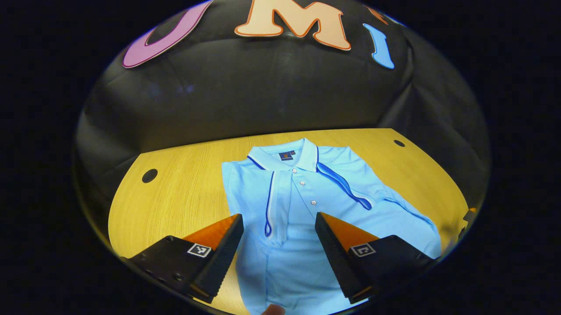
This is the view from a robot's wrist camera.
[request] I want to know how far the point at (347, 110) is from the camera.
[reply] 41.2 centimetres.
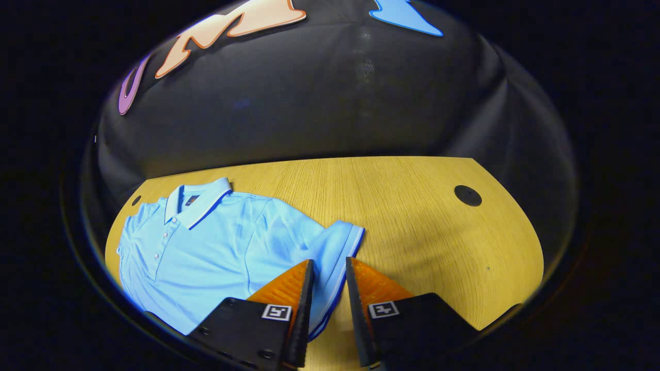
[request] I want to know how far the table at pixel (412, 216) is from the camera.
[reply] 19.0 centimetres.
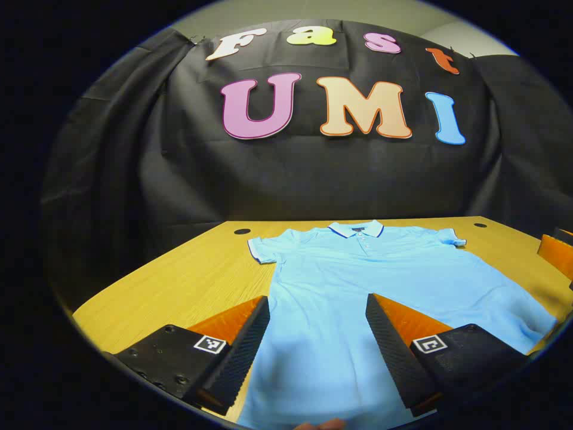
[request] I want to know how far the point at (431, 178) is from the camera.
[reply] 53.8 centimetres.
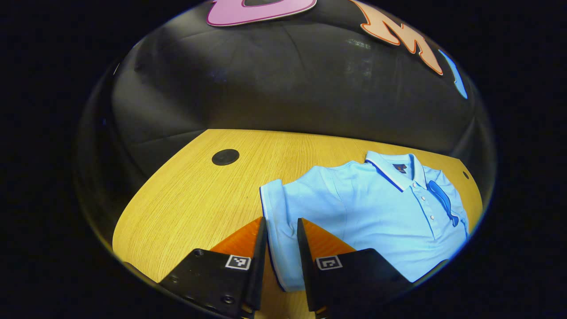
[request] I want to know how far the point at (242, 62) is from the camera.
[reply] 22.1 centimetres.
